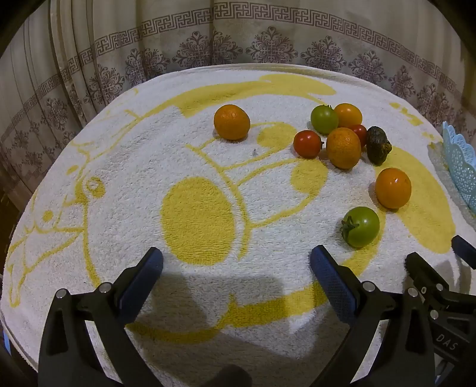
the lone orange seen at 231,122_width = 3.6cm.
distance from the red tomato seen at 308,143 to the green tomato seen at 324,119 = 5.4cm.
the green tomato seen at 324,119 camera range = 17.4cm.
